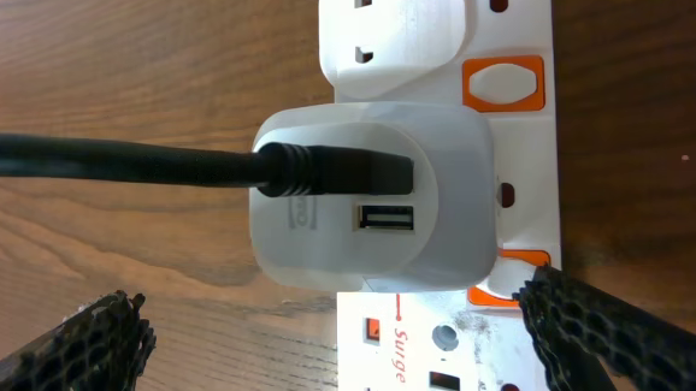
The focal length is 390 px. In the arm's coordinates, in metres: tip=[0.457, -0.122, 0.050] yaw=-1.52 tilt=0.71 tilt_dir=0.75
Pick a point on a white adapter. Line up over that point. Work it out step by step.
White adapter: pixel (410, 242)
Going straight down, the gripper lands at: (371, 289)
Offset right in the image: about 0.023 m
Offset up in the image: about 0.019 m
Image right, in the arm's axes = (cos(yaw), sin(yaw)) = (cos(-1.52), sin(-1.52)) = (0.051, -0.999)
Image up, in the arm's axes = (-sin(yaw), cos(yaw)) = (0.999, 0.051)
Move = offset right * image right + offset up * image up = 0.023 * (0.051, -0.999) + 0.019 * (0.999, 0.051) = (0.020, -0.022) m
New position = tip + move = (0.457, -0.122) + (0.020, -0.022) = (0.477, -0.144) m
Distance to move = sqrt(0.020^2 + (-0.022)^2) = 0.030 m
Already lined up (within 0.02 m)? 0.030 >= 0.02, so no
